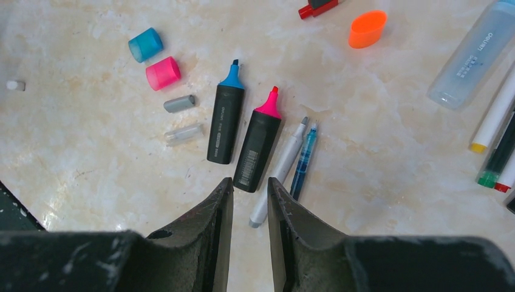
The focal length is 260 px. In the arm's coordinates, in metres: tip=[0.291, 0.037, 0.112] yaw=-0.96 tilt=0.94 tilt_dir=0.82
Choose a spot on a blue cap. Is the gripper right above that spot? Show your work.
Blue cap: at (145, 45)
Spot straight below the gripper: (281, 174)
Offset right in the picture ≈ -0.141 m
Offset up in the picture ≈ 0.133 m
Picture right, in the arm's axes = (cos(yaw), sin(yaw)) = (cos(-0.96), sin(-0.96)) = (0.574, -0.819)
Picture up, in the arm's axes = (-sin(yaw), cos(yaw)) = (0.819, 0.574)
Move = offset right × picture right + offset up × picture up = -0.141 × (0.574, -0.819) + 0.133 × (0.819, 0.574) = (0.028, 0.192) m
Goal = tip + move = (0.291, 0.037) + (0.028, 0.192) = (0.319, 0.229) m
Distance to move = √(0.028² + 0.192²) = 0.194 m
Lined up (within 0.02 m)? 0.194 ≥ 0.02, so no
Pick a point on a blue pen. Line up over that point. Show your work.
Blue pen: at (301, 170)
Spot straight below the gripper: (281, 174)
Offset right in the picture ≈ 0.019 m
Offset up in the picture ≈ 0.005 m
Picture right, in the arm's axes = (cos(yaw), sin(yaw)) = (cos(-0.96), sin(-0.96)) = (0.574, -0.819)
Picture up, in the arm's axes = (-sin(yaw), cos(yaw)) = (0.819, 0.574)
Move = offset right × picture right + offset up × picture up = 0.019 × (0.574, -0.819) + 0.005 × (0.819, 0.574) = (0.015, -0.013) m
Goal = tip + move = (0.291, 0.037) + (0.015, -0.013) = (0.306, 0.024) m
Distance to move = √(0.015² + (-0.013)²) = 0.01985 m
Already lined up (within 0.02 m)? 0.01985 < 0.02, so yes
